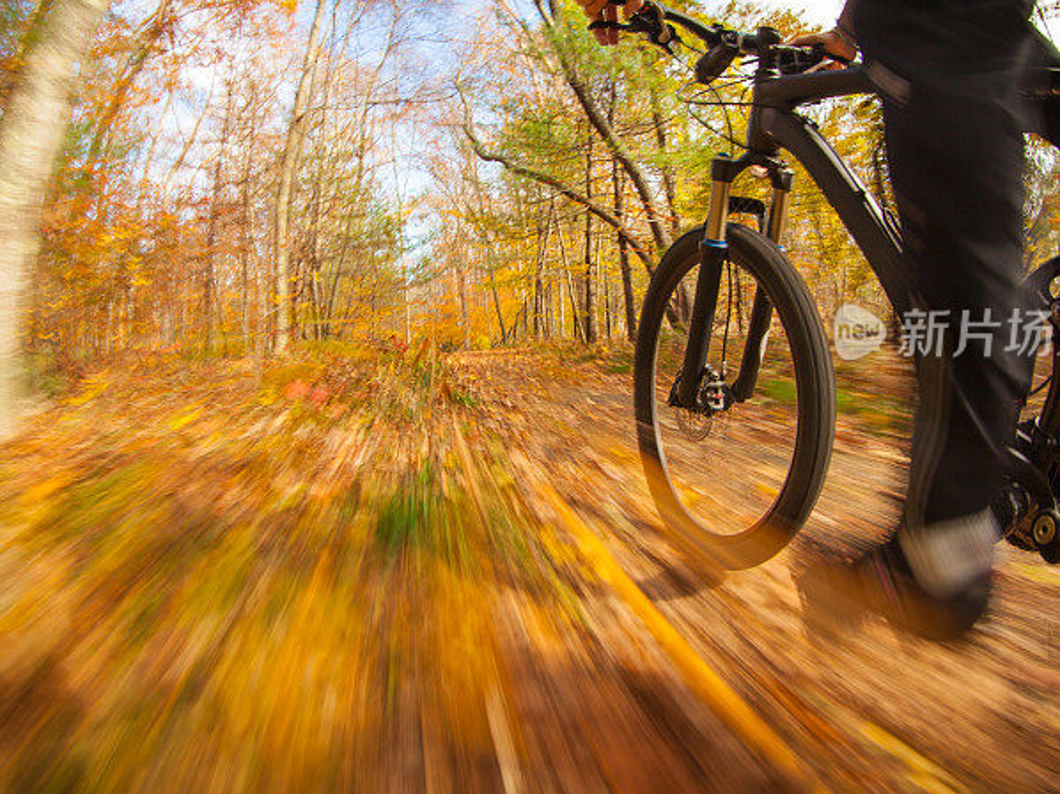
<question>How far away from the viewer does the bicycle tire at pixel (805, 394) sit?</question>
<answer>1.247 m</answer>
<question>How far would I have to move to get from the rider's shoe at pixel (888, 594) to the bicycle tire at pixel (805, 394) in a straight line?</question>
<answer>0.369 m</answer>
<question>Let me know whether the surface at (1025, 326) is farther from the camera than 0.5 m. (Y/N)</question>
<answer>Y</answer>
